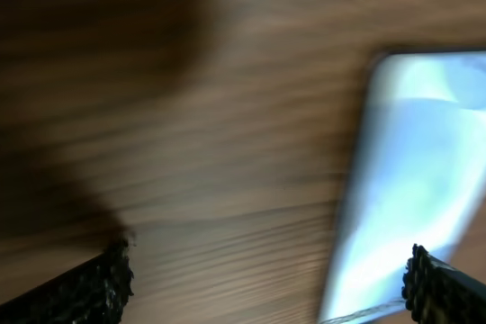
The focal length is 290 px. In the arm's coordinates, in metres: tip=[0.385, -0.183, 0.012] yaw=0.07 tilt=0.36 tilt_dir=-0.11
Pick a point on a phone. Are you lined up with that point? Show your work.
Phone: at (454, 98)
Where the gripper would land: (249, 224)
Offset right in the picture ≈ 0.082 m
Offset up in the picture ≈ 0.042 m
Picture right, in the arm's axes = (cos(yaw), sin(yaw)) = (cos(0.07), sin(0.07)) = (0.998, 0.070)
Picture up, in the arm's axes = (-sin(yaw), cos(yaw)) = (-0.070, 0.998)
Move = offset right × picture right + offset up × picture up = 0.082 × (0.998, 0.070) + 0.042 × (-0.070, 0.998) = (0.079, 0.048) m
Target = tip + move = (0.385, -0.183) + (0.079, 0.048) = (0.464, -0.135) m
Length of the move = √(0.079² + 0.048²) = 0.092 m
Lined up (within 0.02 m)? 0.092 ≥ 0.02, so no
